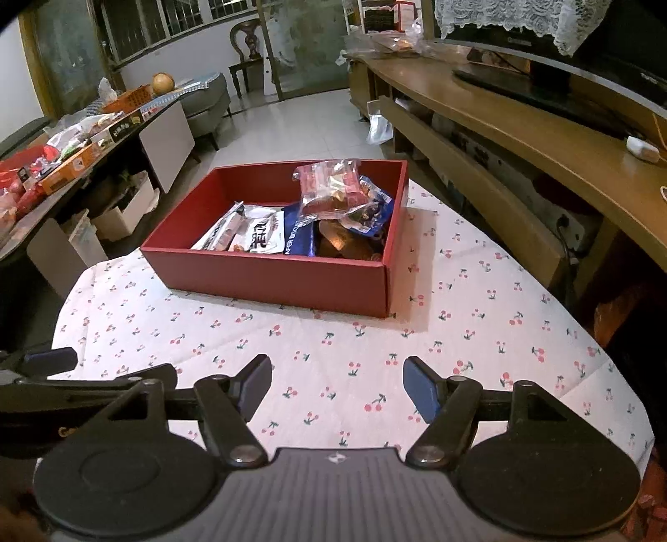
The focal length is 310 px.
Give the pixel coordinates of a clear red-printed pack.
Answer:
[329,187]

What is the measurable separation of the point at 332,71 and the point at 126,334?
2.771m

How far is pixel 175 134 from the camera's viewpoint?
114.4cm

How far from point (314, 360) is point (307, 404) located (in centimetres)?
4.3

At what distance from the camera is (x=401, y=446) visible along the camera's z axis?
206 millimetres

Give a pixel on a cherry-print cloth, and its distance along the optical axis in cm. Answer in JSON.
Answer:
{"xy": [375, 346], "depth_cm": 26.9}

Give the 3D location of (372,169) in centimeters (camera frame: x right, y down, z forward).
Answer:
(4.5, -15.2, 36.6)

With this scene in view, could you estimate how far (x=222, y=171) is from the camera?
16.58 inches

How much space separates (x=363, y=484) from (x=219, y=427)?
3.7cm

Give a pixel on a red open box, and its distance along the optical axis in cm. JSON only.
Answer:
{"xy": [271, 277], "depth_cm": 28.2}

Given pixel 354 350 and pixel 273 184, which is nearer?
pixel 354 350

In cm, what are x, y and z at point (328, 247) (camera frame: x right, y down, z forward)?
(-0.8, -4.1, 28.9)

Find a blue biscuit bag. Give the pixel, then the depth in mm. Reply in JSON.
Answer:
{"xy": [298, 237], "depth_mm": 301}

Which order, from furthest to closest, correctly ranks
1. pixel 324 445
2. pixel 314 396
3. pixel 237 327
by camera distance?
1. pixel 237 327
2. pixel 314 396
3. pixel 324 445

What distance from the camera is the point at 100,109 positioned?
45.23 inches

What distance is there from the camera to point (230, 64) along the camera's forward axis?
278.8 cm

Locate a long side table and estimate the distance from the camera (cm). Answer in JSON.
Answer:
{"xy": [166, 147], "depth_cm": 105.0}

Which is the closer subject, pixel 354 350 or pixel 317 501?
pixel 317 501

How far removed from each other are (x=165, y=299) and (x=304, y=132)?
145.3 cm

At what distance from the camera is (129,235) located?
2.616 feet

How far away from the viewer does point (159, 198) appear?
1019 millimetres

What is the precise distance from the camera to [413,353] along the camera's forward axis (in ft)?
0.849

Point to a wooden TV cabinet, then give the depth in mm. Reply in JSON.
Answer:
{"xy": [521, 138], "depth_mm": 262}
